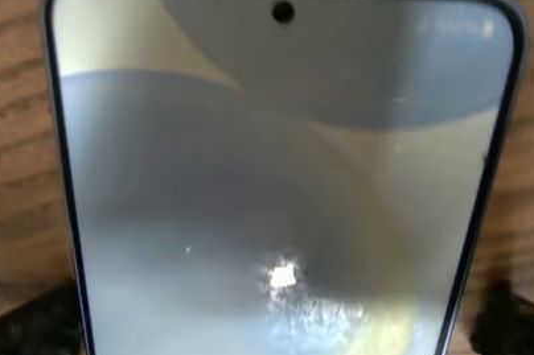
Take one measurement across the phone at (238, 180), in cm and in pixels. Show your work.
Real size ≈ 7.5 cm
Edge pixels: (64, 180), (491, 180)
Apparent size = 491 - 64 = 427 px
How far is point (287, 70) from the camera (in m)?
0.066
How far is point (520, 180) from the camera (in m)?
0.083
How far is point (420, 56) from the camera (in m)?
0.065
